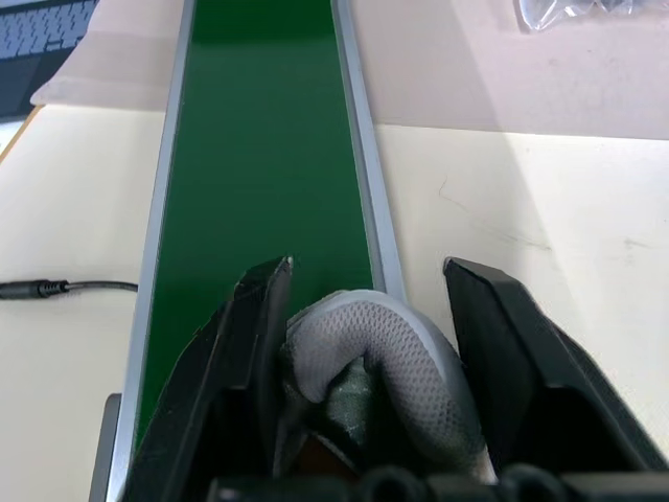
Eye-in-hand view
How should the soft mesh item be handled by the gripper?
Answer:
It should be held with gentle, even pressure from both sides so that the soft material is not crushed.
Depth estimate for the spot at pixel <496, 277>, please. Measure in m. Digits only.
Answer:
0.078
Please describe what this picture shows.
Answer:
Two black gripper fingers are positioned on either side of a grey mesh item that resembles part of a shoe, above a green strip with metallic edges on a pale work surface.
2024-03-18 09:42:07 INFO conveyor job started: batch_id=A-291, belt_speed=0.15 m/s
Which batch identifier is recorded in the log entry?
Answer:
A-291
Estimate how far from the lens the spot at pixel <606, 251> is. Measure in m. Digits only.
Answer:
0.192
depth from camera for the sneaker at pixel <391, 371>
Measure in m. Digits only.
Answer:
0.079
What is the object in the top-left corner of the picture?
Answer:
A laptop keyboard
